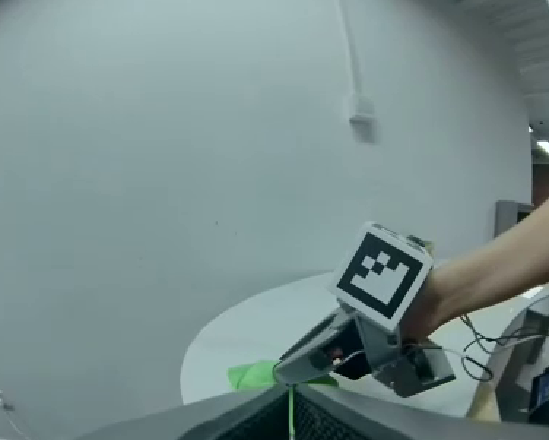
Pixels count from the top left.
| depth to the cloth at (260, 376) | 0.21m |
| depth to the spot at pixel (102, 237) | 0.59m |
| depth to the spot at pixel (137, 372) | 0.60m |
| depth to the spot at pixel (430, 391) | 0.20m |
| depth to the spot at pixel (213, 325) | 0.47m |
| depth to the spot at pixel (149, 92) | 0.62m |
